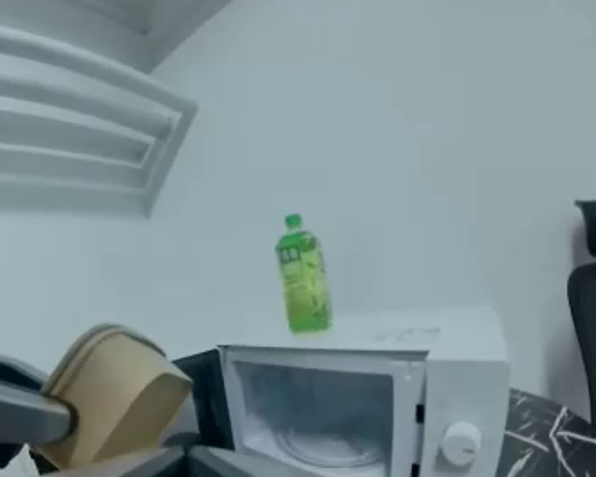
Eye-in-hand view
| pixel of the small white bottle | small white bottle not visible |
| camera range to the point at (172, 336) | 129.9 cm |
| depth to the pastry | not in view |
